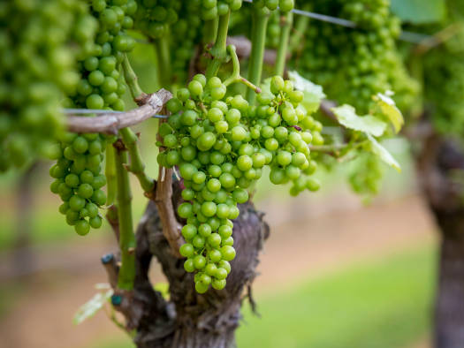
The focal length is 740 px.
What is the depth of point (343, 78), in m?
0.648
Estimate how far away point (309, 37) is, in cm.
65.3
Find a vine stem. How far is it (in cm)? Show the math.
Location: (125, 223)
Endpoints: (120, 145), (129, 290)
Size in the image = √((129 - 120)² + (290 - 145)²) = 145 px
Physical size ≈ 10.8 cm
Distance = focal length · physical size / size in the image = 740 · 10.8 / 145 = 55.1 cm
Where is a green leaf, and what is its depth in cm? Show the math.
Location: (359, 121)
Endpoints: (330, 109), (384, 130)
Size in the image = √((384 - 330)² + (130 - 109)²) = 58 px
Physical size ≈ 4.3 cm
Distance = focal length · physical size / size in the image = 740 · 4.3 / 58 = 54.9 cm
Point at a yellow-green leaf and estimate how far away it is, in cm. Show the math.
Location: (391, 111)
Endpoints: (379, 94), (400, 128)
Size in the image = √((400 - 379)² + (128 - 94)²) = 40 px
Physical size ≈ 3.1 cm
Distance = focal length · physical size / size in the image = 740 · 3.1 / 40 = 57.4 cm
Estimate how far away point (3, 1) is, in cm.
36.0
